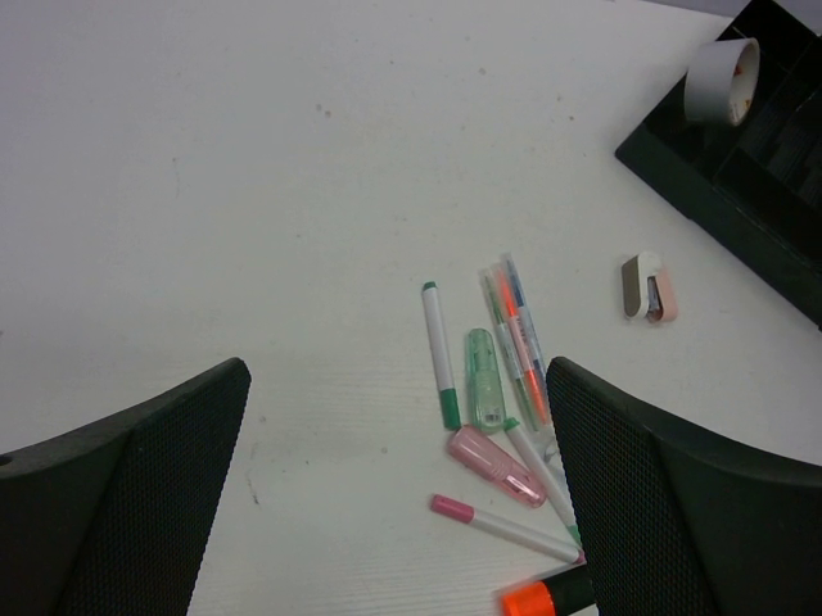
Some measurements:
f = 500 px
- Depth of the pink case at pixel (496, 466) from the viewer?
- About 37.9 cm
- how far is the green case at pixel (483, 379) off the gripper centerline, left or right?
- 6.1 cm to the right
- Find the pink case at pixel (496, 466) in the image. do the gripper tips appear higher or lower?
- Higher
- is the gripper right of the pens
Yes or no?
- No
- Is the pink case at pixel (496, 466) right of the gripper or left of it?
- Right
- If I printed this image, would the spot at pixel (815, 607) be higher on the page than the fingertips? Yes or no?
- No
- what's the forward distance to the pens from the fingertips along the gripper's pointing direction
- About 16.3 cm
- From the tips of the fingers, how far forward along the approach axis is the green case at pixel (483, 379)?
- About 14.6 cm
